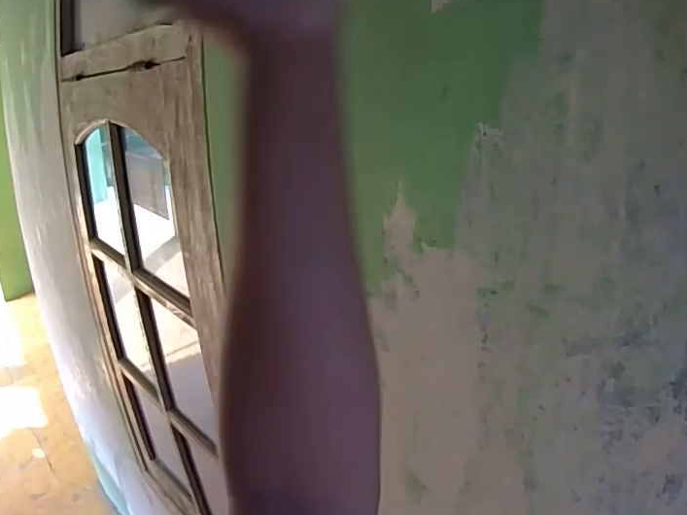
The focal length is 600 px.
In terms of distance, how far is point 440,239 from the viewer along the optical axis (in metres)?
0.400

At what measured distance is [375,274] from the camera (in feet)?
1.523

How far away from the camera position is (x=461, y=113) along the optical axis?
0.358m

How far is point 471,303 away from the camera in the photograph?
0.394 meters

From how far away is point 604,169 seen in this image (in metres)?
0.291

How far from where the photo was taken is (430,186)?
394 millimetres
